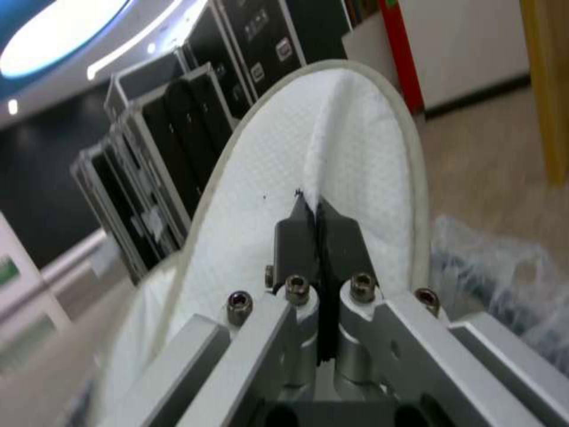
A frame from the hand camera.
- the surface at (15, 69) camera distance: 184 in.
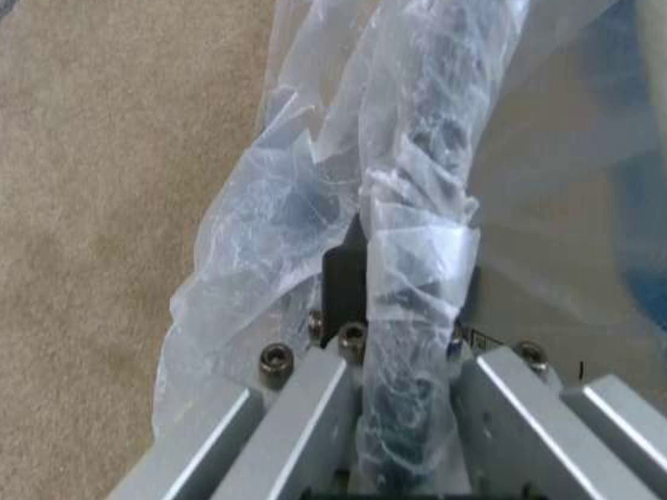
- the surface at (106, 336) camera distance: 15 in.
